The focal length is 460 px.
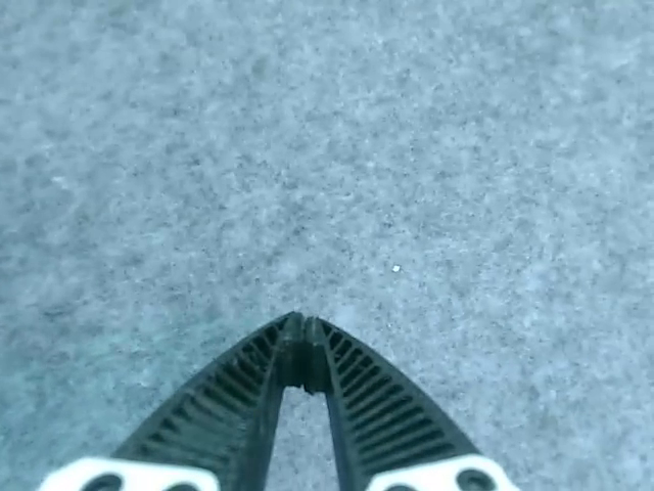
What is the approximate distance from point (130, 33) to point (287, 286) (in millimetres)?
98

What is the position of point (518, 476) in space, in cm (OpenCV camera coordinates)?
(5.3, 6.7, 13.6)

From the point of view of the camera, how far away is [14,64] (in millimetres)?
146

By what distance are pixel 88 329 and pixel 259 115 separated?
8.3cm

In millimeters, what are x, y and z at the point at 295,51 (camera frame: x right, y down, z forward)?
(-14, -64, 153)

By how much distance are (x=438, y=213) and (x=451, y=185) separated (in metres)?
0.010

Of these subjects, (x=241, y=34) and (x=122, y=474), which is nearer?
(x=122, y=474)

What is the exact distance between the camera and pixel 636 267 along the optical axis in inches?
5.87

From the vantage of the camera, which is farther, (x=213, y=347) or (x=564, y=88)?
(x=564, y=88)

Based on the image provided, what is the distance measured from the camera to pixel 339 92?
15.2 centimetres

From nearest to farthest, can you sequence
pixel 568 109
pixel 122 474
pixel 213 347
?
pixel 122 474, pixel 213 347, pixel 568 109

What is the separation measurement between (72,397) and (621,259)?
17.2cm

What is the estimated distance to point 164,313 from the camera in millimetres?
136

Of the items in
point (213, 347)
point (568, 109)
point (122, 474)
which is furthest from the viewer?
point (568, 109)

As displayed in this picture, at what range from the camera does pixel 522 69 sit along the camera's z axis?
158 millimetres

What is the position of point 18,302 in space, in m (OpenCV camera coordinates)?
(-0.092, 0.016, 0.134)

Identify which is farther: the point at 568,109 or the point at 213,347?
the point at 568,109

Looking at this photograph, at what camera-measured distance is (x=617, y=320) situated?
14.6 cm

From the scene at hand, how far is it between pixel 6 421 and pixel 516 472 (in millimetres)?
147

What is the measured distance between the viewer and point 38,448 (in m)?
0.128

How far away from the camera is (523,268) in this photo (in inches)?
5.75

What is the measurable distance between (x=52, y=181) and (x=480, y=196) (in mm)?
133

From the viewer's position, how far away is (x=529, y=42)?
160 mm
